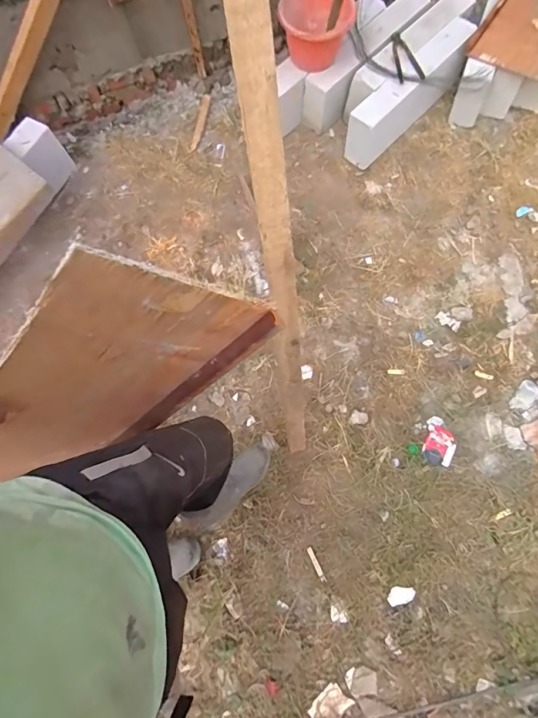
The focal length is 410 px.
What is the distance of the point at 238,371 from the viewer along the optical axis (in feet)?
4.402

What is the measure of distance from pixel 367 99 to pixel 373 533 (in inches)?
55.66

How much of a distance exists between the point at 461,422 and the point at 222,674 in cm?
99.3

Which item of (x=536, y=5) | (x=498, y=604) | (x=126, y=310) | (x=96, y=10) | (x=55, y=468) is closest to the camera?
(x=126, y=310)

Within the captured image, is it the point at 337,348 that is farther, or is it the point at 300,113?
the point at 300,113

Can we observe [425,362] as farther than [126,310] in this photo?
Yes

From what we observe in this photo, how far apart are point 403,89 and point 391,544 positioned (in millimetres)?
1458

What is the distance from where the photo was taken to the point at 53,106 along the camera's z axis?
1463mm

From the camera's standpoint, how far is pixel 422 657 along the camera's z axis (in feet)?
3.517

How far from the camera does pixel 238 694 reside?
3.615ft

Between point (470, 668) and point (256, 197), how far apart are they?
125.2 centimetres

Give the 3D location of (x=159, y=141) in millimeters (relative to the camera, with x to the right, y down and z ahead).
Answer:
(-423, -838, 1577)

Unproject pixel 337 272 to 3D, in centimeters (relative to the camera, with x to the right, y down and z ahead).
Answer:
(23.7, -30.0, 141.4)

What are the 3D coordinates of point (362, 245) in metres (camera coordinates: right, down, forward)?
(0.328, -0.401, 1.441)

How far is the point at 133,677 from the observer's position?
0.351 m

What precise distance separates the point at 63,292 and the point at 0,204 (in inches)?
43.64

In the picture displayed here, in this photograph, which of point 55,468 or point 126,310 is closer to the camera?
point 126,310

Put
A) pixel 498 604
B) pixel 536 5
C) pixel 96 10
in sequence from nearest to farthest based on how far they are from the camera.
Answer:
pixel 498 604, pixel 96 10, pixel 536 5

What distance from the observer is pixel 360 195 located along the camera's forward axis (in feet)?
4.946

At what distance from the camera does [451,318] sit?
1.344 m

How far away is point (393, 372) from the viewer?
1.318 meters

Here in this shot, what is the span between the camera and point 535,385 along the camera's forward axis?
1268mm

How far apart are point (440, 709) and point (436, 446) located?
26.01 inches
